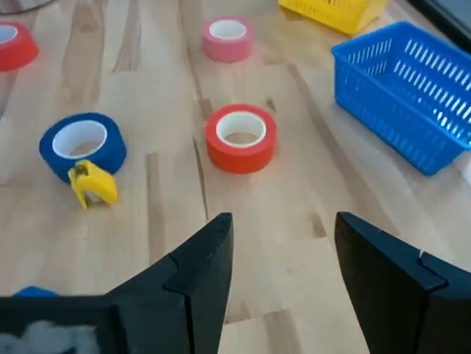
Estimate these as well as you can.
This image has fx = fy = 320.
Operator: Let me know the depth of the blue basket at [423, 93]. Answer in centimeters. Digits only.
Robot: 34.5
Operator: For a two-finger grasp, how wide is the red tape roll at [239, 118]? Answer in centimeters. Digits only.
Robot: 5.7
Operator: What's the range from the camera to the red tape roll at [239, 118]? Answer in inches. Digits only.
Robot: 11.4
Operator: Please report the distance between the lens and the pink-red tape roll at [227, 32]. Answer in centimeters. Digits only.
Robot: 38.3
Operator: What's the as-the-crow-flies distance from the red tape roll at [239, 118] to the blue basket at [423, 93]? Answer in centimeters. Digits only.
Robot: 20.7
